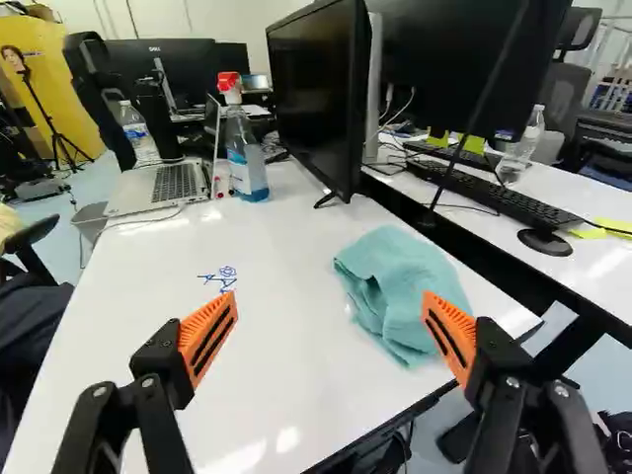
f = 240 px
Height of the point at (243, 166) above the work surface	3 inches
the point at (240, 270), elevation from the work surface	0 inches
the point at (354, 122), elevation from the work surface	8 inches
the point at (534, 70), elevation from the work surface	11 inches
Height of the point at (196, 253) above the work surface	0 inches
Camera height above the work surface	11 inches
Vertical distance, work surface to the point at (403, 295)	2 inches
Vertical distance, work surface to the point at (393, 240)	2 inches
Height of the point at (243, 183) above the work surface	2 inches
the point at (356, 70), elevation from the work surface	10 inches
